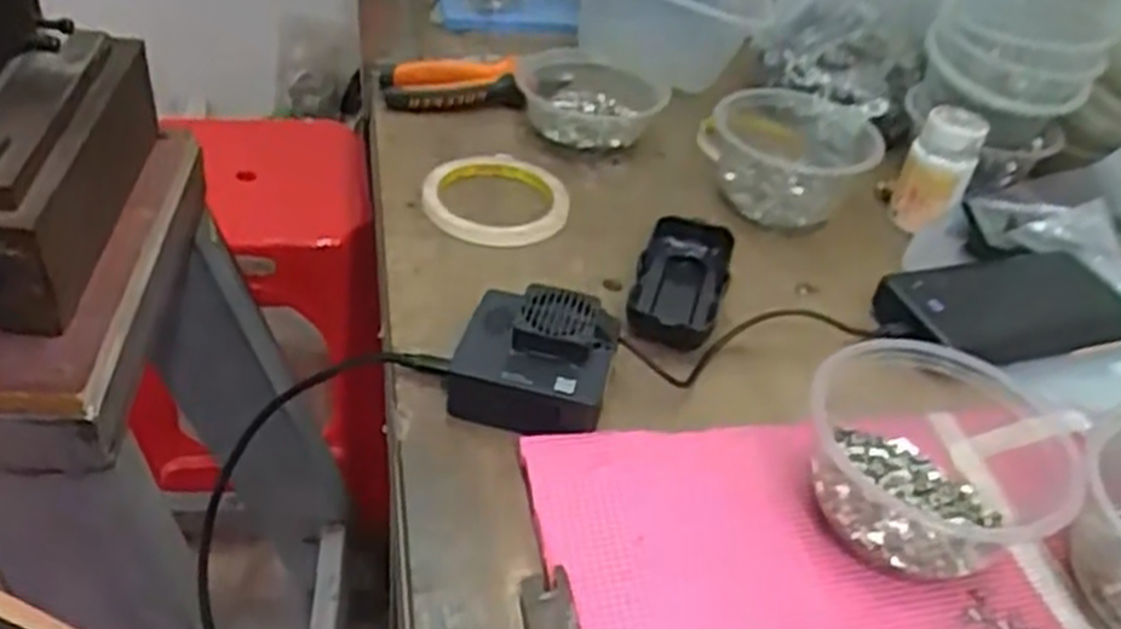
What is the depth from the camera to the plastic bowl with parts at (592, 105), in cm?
73.8
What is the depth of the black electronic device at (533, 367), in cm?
48.4
